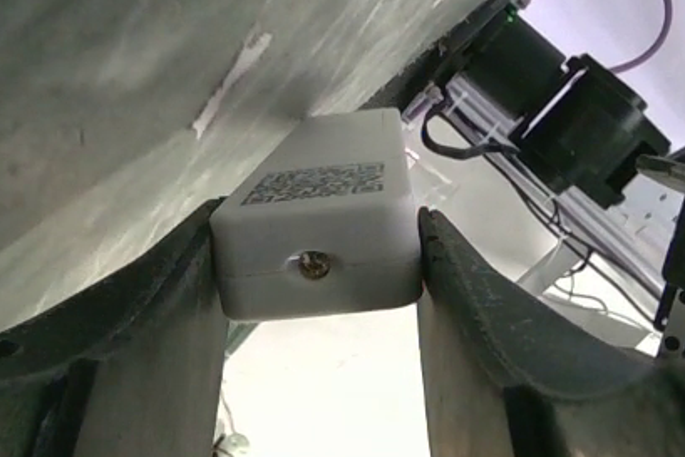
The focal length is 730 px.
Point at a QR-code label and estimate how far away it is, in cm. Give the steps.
Pixel: (320, 184)
Edges: (252, 189), (382, 176)
Apparent size = sqrt((382 - 252)^2 + (189 - 176)^2) = 131 px
Physical size ≈ 2.5 cm
Depth = focal length * physical size / apparent size = 730 * 2.5 / 131 = 13.9 cm
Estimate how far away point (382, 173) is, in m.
0.141
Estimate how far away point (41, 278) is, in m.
0.151
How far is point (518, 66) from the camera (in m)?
0.509
